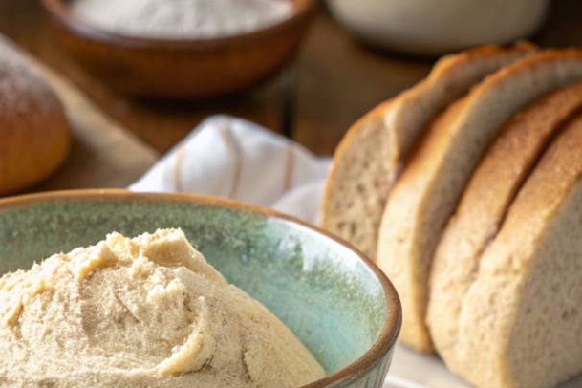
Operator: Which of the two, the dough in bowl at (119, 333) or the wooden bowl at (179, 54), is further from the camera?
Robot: the wooden bowl
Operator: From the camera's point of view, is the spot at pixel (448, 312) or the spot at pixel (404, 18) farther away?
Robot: the spot at pixel (404, 18)
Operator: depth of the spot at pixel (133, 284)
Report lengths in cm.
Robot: 58.3 cm
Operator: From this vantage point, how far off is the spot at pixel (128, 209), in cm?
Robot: 65.9 cm
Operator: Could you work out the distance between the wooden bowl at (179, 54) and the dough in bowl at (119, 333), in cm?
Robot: 47.7 cm
